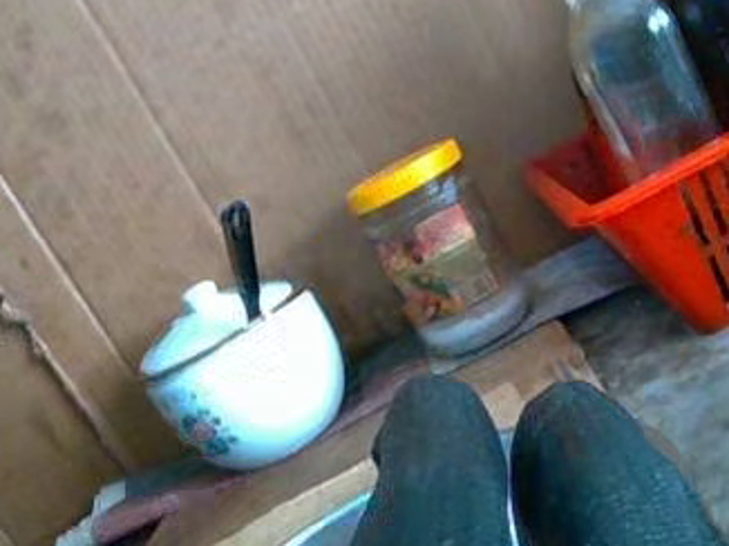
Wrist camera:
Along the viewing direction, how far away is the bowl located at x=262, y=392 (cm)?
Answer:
Around 50.2 cm.
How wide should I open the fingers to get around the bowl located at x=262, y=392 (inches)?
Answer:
Around 4.0 in.
